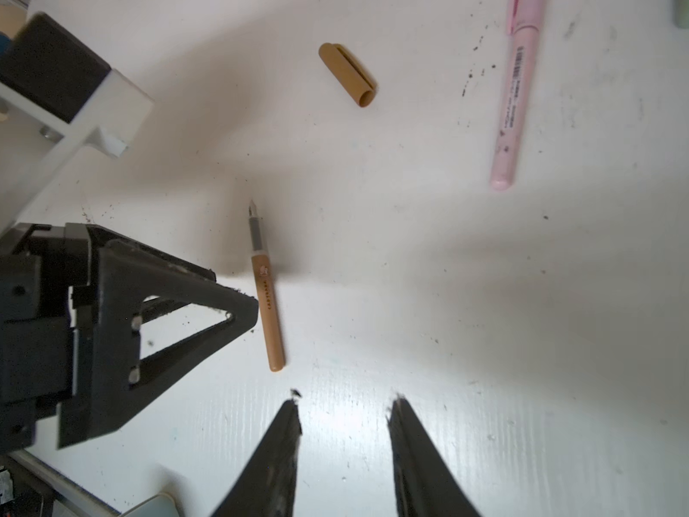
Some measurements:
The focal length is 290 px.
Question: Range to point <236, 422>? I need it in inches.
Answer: 8.8in

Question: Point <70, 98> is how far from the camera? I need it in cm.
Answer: 11.1cm

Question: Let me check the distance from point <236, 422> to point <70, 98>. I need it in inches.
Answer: 8.3in

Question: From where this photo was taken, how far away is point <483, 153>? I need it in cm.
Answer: 16.3cm

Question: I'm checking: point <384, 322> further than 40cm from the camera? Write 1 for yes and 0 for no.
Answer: 0

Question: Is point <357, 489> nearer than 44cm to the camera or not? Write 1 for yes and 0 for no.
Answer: 1

